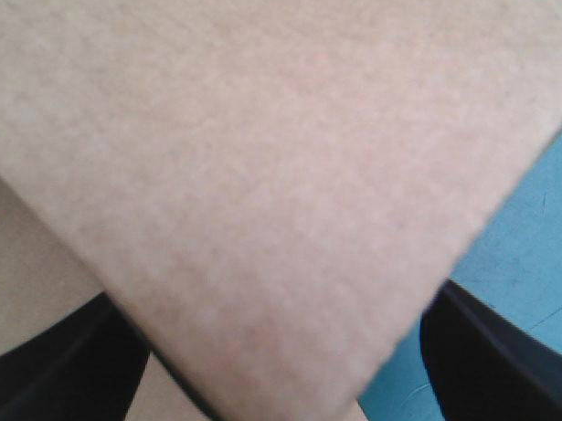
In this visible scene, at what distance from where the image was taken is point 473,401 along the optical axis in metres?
0.095

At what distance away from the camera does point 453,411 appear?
0.105m

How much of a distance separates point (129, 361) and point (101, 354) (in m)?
0.016

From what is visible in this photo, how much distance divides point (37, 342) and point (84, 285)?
0.204m

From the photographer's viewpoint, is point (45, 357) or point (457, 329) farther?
point (457, 329)

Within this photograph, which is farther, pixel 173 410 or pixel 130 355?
pixel 173 410

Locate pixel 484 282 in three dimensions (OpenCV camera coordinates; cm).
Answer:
(10.8, 3.8, 24.2)

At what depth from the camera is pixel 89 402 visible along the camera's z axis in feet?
0.291

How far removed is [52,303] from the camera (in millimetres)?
273

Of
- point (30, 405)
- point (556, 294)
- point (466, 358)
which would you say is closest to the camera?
point (30, 405)

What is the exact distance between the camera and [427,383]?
24.2cm

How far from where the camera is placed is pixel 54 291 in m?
0.274

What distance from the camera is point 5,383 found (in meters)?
0.071

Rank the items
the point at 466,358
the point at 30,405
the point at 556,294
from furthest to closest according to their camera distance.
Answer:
the point at 556,294 → the point at 466,358 → the point at 30,405

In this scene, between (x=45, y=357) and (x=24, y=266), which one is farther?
(x=24, y=266)

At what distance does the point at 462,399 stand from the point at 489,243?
16.3 centimetres

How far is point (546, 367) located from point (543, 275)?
0.181 m

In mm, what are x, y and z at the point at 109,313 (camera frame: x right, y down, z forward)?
(-36, 22, 98)

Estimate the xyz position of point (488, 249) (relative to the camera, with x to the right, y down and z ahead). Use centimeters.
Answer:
(11.1, 2.1, 24.4)

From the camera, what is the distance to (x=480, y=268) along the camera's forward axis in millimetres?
244

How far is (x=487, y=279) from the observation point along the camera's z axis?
9.54 inches
